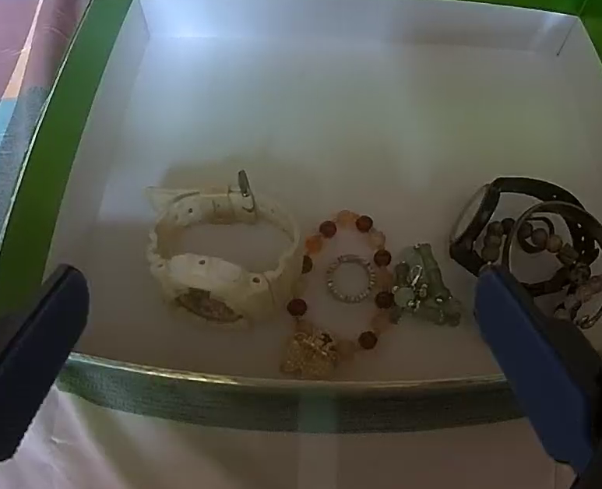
Estimate the extra distance from the camera to the point at column 115, row 155 compared with the point at column 188, row 276.
a. 60 mm b. 90 mm
a. 60 mm
Quick one: depth of the point at column 360, row 238?
a. 107 mm b. 222 mm
b. 222 mm
How far from the camera would you say the point at column 443, row 12 is?
a. 1125 mm b. 519 mm c. 239 mm
c. 239 mm
What's the range from the camera to the point at column 244, row 50?
a. 262 mm b. 395 mm c. 595 mm d. 895 mm
a. 262 mm
Has the point at column 298, row 112 got more than 100 mm of space between it and the camera?
a. Yes b. No
a. Yes
Estimate the distance that separates the point at column 115, row 155 and the point at column 343, row 115.
a. 54 mm b. 123 mm c. 81 mm
b. 123 mm
Work out how far the point at column 343, row 115 is from the camera's viewpoint.
a. 419 mm b. 247 mm c. 1203 mm d. 710 mm
b. 247 mm
